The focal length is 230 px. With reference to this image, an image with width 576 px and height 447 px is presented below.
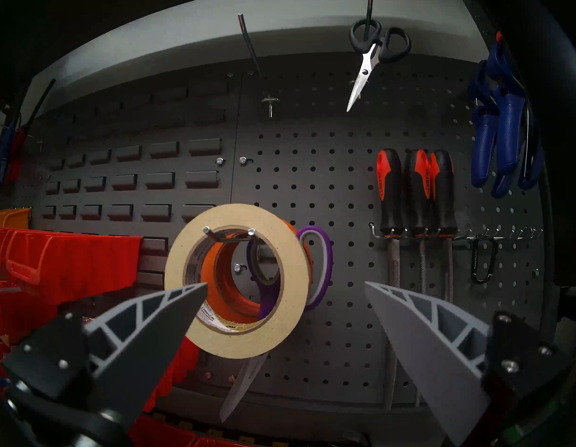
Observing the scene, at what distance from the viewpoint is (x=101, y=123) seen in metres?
0.379

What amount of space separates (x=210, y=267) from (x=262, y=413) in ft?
0.977

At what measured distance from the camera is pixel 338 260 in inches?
11.42

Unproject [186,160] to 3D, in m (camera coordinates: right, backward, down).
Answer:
(-0.155, -0.340, -0.096)

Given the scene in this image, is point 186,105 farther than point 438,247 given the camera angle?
Yes

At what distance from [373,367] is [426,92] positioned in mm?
384

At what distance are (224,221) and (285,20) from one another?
0.569 meters

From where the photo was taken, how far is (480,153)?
0.230 meters

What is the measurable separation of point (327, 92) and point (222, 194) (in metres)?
0.214

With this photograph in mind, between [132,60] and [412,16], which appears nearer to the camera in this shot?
[412,16]

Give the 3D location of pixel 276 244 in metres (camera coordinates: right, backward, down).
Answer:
(-0.008, -0.165, 0.016)

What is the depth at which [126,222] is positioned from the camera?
1.121ft

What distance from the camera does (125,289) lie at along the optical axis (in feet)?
1.069

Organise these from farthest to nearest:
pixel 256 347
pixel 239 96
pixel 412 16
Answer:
pixel 412 16 → pixel 239 96 → pixel 256 347

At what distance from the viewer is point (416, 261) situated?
0.274m

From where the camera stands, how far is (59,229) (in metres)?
0.366

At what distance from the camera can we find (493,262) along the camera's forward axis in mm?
245
